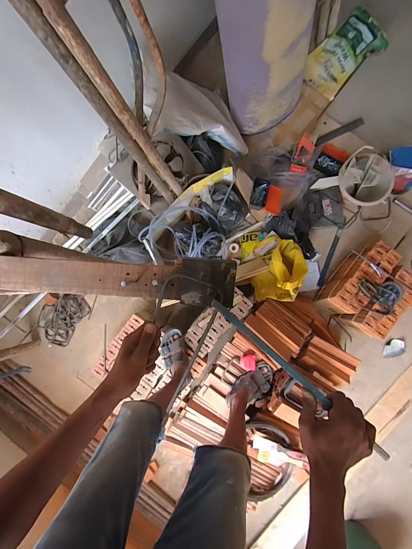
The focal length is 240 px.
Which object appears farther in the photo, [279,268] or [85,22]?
[279,268]

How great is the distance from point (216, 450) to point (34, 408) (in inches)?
46.55

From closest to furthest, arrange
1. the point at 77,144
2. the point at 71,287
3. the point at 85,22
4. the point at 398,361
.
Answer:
the point at 71,287 → the point at 85,22 → the point at 77,144 → the point at 398,361

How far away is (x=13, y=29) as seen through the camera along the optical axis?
0.71 metres

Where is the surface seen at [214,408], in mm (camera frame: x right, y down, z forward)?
(38, 625, 1136)

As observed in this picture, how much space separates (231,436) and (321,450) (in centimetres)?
59.2

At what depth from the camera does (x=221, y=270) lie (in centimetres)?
40.8

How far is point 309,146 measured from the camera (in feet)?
3.97

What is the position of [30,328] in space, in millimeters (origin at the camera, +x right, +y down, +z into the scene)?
(-1005, 305, 1389)

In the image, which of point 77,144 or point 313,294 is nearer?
point 77,144

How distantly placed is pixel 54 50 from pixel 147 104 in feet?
1.57

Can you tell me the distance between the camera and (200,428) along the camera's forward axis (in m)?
1.19

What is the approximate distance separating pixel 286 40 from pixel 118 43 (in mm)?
634

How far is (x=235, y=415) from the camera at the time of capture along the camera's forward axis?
3.116 feet

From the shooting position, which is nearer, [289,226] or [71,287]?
[71,287]

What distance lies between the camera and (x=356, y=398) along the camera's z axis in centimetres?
131.2

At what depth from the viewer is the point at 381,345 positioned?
128.6cm

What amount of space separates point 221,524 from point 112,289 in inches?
22.10

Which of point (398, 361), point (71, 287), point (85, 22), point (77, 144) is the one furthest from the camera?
point (398, 361)

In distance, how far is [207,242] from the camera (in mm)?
1133

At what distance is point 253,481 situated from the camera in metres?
1.01

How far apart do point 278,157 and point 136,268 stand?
1.25 meters

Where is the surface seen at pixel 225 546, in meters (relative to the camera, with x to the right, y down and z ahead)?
(0.039, 0.563, 0.502)
